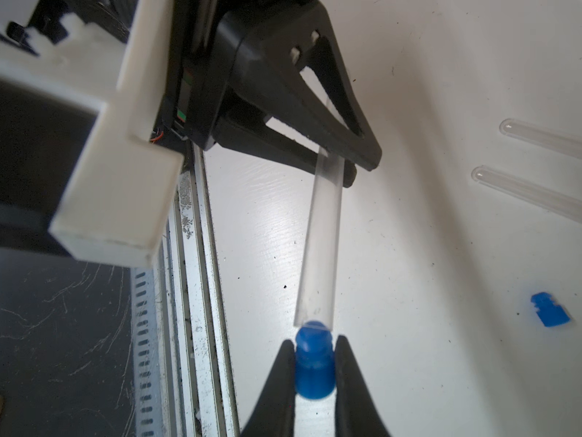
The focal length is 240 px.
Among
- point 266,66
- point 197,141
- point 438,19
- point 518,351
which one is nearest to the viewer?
point 266,66

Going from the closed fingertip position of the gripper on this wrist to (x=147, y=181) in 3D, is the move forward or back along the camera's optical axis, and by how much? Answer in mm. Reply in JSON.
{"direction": "back", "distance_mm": 26}

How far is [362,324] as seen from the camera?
0.732 ft

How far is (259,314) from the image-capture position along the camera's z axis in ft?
0.86

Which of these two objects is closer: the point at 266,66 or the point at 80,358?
the point at 266,66

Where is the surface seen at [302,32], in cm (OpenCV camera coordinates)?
(0.5, -7.4, 10.3)

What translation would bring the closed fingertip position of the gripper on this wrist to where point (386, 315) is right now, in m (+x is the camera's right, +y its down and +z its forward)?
(0.080, 0.033, 0.121)

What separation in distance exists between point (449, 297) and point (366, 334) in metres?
0.08

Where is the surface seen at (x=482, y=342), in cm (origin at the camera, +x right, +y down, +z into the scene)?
(15.5, 9.3, 18.8)

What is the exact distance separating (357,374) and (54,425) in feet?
1.51

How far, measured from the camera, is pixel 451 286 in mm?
202

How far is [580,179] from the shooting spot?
0.591 feet

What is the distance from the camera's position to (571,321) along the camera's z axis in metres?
0.17

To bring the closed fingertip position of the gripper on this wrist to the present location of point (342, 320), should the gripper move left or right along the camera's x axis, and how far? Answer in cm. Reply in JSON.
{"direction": "right", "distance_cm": 4.2}

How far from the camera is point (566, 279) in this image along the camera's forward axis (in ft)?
0.57

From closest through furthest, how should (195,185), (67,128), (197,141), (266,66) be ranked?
(67,128), (266,66), (197,141), (195,185)

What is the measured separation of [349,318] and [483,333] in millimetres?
108

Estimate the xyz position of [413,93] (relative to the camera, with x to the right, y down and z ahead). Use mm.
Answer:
(127, -120, 242)

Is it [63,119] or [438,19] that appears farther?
[438,19]

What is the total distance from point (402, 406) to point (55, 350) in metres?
0.45

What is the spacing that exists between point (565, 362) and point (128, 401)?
0.43 meters

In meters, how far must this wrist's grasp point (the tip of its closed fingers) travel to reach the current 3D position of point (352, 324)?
0.15

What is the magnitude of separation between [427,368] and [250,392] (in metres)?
0.17

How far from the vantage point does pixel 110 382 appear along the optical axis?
31.9 cm

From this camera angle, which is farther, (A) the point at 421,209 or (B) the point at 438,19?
(B) the point at 438,19

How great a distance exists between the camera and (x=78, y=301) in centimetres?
36.5

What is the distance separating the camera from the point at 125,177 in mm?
68
